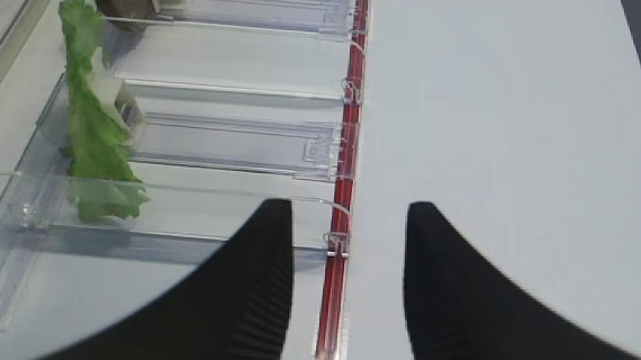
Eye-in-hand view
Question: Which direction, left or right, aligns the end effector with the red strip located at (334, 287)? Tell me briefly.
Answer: The red strip located at (334, 287)? left.

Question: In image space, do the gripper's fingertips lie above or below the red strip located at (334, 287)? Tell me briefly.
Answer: In the camera image, the gripper's fingertips are above the red strip located at (334, 287).

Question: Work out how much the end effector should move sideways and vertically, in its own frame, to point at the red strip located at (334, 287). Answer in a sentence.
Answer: It's 1.0 cm left and 12.1 cm down.

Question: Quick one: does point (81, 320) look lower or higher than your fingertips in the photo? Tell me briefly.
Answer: In the photo, point (81, 320) appears lower than the fingertips.

